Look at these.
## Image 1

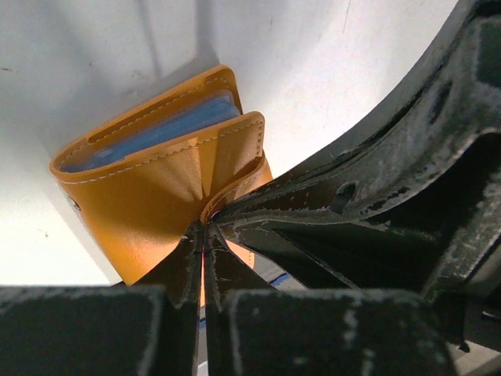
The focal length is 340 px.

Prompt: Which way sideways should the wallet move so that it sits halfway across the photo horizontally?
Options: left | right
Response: right

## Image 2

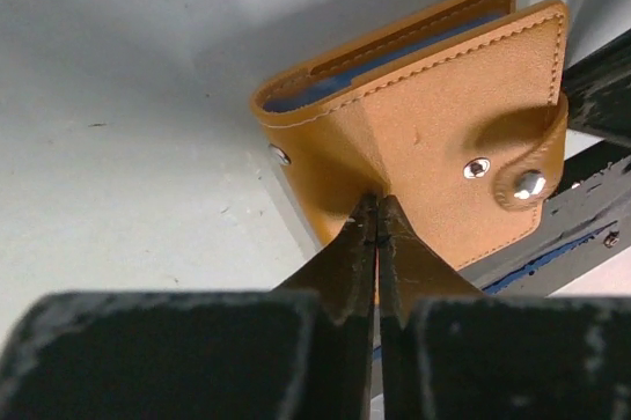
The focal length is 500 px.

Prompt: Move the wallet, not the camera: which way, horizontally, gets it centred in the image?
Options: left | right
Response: left

